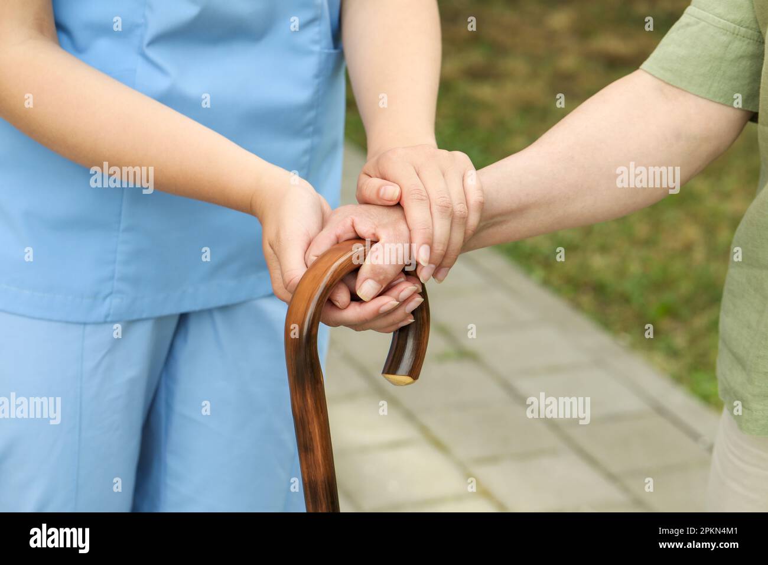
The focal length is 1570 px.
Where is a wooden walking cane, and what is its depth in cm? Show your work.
Location: (312, 373)
Endpoints: (310, 511), (356, 242)
Apparent size = sqrt((356 - 310)^2 + (511 - 242)^2) = 273 px
Real size ≈ 24.0 cm
Distance from the camera = focal length * real size / apparent size = 1570 * 24.0 / 273 = 138.0 cm
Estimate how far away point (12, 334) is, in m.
1.517
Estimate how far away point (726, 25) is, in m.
1.527
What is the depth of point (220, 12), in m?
1.508
